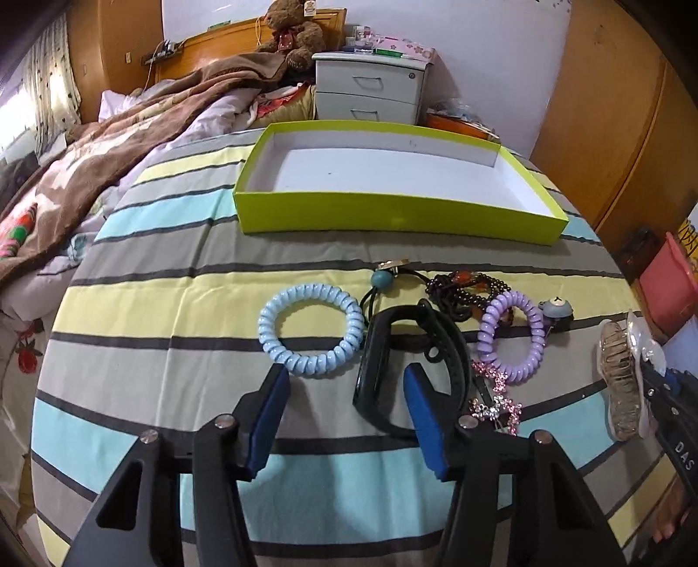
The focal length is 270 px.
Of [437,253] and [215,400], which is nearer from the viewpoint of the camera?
[215,400]

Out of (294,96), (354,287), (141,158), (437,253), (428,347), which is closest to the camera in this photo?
(428,347)

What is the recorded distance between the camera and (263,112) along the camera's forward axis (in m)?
0.691

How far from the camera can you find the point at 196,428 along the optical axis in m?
0.106

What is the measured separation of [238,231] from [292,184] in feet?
0.226

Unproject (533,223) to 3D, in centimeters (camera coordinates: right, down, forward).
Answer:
(15.6, -6.4, 17.5)

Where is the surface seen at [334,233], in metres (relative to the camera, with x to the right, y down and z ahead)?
(-0.007, -0.047, 0.184)

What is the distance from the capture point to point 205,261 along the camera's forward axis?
0.165m

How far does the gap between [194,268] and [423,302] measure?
0.478 ft

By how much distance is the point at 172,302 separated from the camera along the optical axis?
145 mm

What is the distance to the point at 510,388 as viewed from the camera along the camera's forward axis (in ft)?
0.409

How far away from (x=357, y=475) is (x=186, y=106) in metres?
0.994

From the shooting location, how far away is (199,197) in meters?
0.208

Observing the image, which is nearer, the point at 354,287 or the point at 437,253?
the point at 354,287

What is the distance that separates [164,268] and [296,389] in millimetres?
130

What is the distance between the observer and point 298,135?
25.0 cm

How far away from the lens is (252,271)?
0.161 meters

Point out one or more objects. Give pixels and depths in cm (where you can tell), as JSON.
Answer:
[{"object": "black wristband", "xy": [384, 375]}, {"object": "empty lime-green box", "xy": [393, 216], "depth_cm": 17.4}, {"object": "purple coil tie", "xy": [511, 345]}, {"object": "rumpled brown blanket", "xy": [131, 144]}, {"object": "blue coil hair tie", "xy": [311, 335]}, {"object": "pink rhinestone clip", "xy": [497, 393], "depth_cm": 11.1}]
